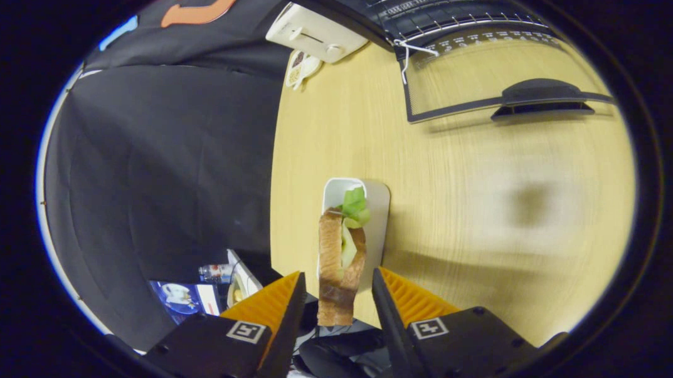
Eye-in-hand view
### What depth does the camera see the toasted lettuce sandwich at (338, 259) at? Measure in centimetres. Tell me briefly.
12.4 cm from the camera.

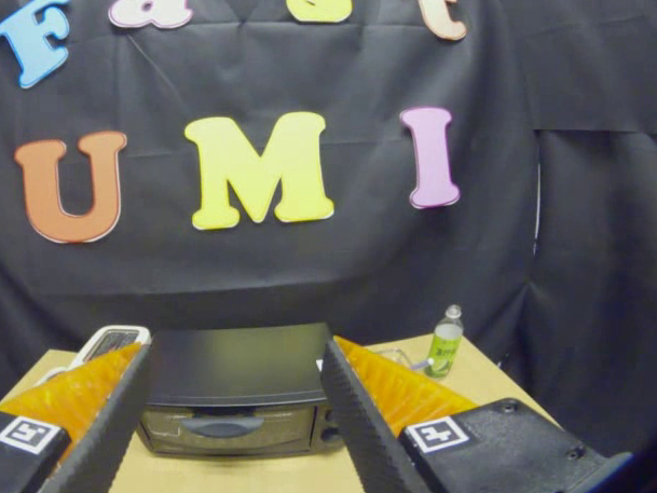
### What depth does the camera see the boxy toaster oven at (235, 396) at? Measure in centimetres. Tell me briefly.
42.8 cm from the camera.

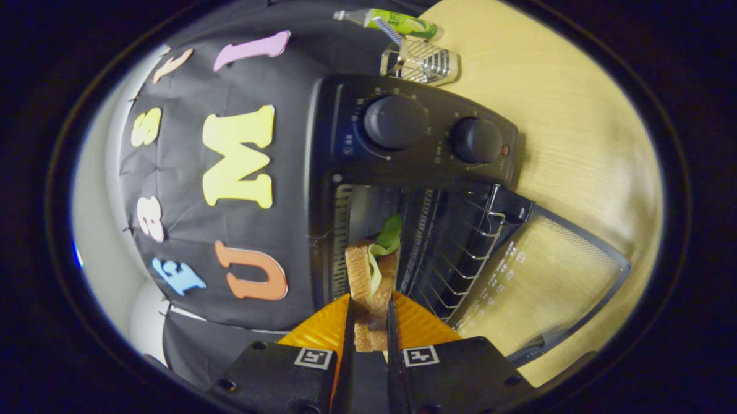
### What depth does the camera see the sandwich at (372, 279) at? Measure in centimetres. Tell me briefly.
12.4 cm from the camera.

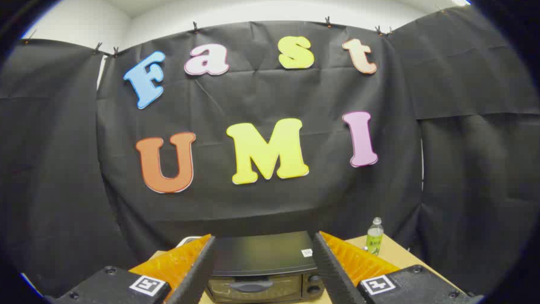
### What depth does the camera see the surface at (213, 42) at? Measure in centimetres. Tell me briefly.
90.8 cm from the camera.

